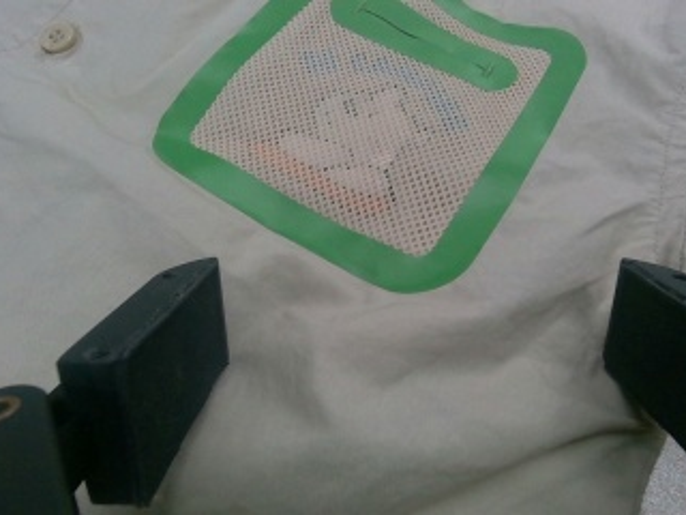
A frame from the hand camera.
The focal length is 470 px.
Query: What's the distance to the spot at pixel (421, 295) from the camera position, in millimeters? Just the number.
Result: 118
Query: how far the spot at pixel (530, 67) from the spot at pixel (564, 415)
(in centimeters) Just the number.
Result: 13.0
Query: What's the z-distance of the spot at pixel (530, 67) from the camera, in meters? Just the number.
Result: 0.168
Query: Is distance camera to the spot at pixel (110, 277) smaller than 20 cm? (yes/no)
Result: Yes.
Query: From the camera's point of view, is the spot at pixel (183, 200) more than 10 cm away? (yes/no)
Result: Yes.
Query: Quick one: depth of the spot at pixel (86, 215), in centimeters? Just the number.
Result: 13.8
